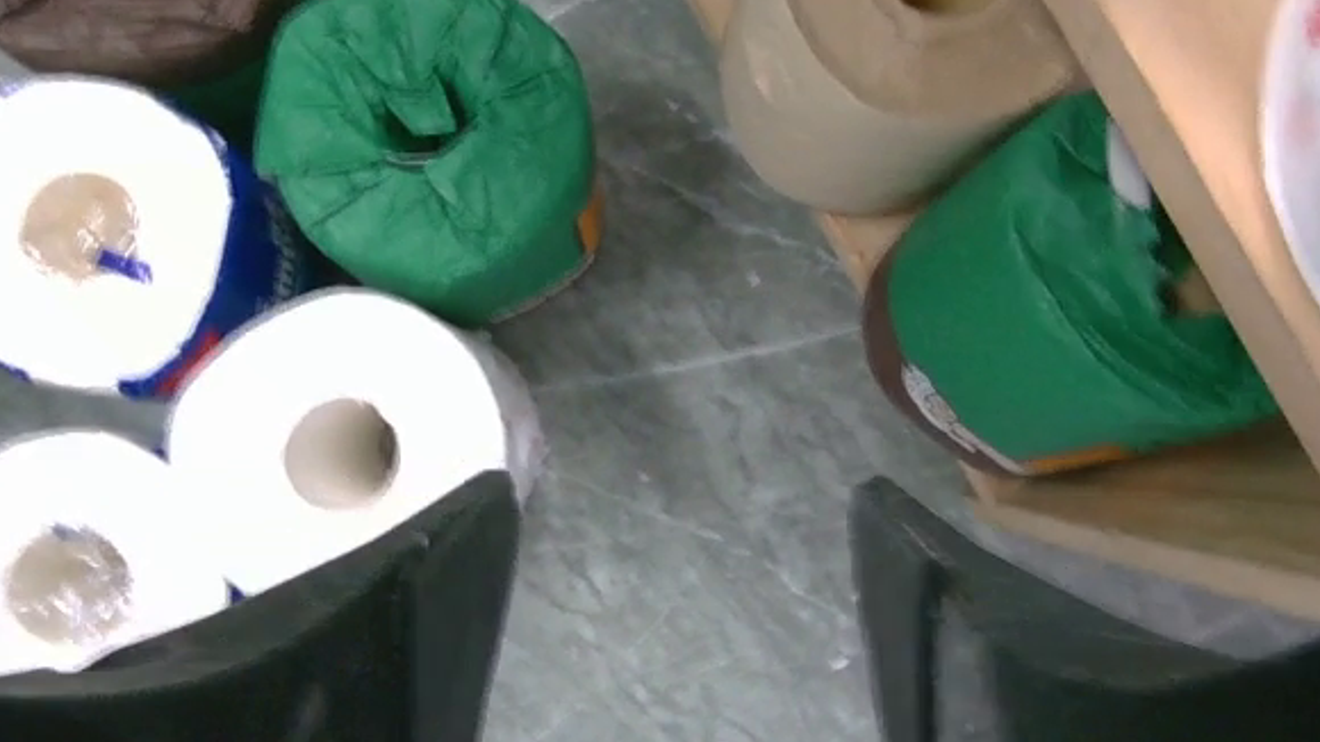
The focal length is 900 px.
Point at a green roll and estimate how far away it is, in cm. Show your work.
Pixel: (424, 135)
Opposite edges: (258, 167), (592, 137)
Apparent size = sqrt((592 - 258)**2 + (167 - 137)**2) = 335 px
Physical size ~ 11.5 cm
Depth = focal length * physical size / apparent size = 900 * 11.5 / 335 = 30.9 cm
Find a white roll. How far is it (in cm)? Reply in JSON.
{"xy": [96, 558], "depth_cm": 30.6}
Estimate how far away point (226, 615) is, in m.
0.084
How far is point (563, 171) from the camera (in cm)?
31.8
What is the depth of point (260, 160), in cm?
30.7
